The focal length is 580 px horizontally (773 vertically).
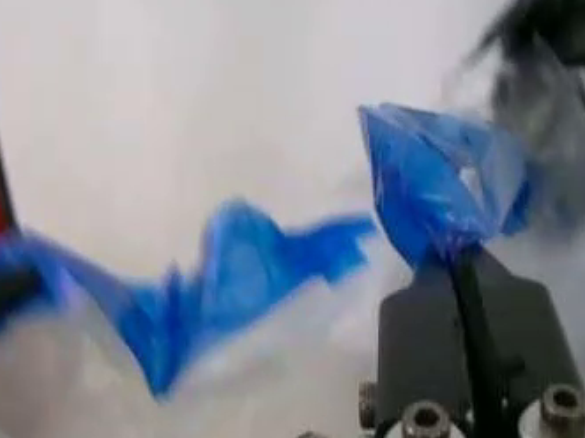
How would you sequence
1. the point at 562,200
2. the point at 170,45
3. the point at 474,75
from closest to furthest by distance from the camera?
the point at 562,200 < the point at 474,75 < the point at 170,45

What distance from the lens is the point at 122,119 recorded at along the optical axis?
613 millimetres

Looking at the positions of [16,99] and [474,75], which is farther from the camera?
[16,99]

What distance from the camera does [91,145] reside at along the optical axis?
2.193 ft

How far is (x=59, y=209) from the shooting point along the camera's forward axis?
760mm

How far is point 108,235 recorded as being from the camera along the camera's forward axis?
687 mm

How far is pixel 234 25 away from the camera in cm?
47.0

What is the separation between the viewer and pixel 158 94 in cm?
56.1

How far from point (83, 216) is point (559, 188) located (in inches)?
23.20

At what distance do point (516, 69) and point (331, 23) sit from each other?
15.5 cm

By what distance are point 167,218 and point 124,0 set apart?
15.5cm

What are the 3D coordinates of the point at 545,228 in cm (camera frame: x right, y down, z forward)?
(12.6, 0.3, 27.0)

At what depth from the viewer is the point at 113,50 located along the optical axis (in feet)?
1.95

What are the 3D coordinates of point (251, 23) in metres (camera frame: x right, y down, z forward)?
(-0.029, -0.112, 0.456)

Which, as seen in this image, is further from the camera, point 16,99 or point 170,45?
point 16,99

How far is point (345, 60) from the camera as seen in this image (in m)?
0.40

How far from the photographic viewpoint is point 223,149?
51.3 centimetres

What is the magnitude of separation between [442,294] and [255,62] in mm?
359

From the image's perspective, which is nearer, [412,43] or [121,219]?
[412,43]

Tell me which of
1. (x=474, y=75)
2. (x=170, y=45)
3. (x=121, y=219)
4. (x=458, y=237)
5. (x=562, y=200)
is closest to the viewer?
(x=458, y=237)

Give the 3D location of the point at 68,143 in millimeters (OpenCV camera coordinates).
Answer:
(-250, -63, 705)

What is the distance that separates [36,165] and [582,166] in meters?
0.69
